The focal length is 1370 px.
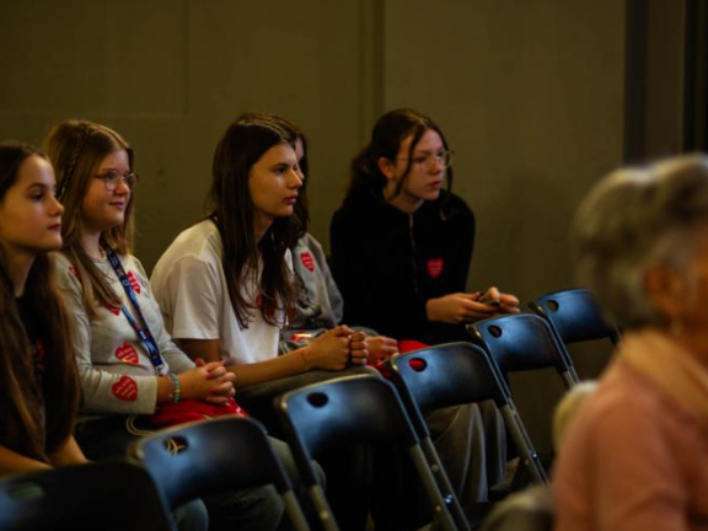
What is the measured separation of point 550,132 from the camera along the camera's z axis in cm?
554

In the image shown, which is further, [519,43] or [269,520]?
[519,43]

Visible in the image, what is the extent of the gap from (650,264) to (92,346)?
6.86 ft

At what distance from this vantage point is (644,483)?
1778mm

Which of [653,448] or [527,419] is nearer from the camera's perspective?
[653,448]

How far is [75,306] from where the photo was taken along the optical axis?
353 centimetres

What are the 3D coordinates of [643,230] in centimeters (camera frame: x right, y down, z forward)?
(39, -5, 186)

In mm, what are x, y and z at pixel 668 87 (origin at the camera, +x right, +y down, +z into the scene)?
(1287, -728, 5629)

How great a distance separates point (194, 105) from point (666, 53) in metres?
1.93

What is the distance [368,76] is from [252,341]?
176 centimetres

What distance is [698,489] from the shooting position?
1.86 meters

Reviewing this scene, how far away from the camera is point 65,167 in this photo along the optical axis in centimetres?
373

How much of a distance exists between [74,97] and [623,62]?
2.20 meters

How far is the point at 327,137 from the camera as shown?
554 centimetres

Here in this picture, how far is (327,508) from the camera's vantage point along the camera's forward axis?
2.87 m

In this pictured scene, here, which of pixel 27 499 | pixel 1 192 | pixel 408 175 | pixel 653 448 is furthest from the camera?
pixel 408 175

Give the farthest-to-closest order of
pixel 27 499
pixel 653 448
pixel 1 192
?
pixel 1 192
pixel 27 499
pixel 653 448

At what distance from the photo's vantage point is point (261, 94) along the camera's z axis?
550 cm

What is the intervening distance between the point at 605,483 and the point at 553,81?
3.88m

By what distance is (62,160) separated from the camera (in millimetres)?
3739

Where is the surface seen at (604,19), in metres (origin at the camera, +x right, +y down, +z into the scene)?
(1.00, -0.98, 5.48)

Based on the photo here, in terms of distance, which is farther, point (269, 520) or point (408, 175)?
point (408, 175)

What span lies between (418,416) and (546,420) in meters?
2.40
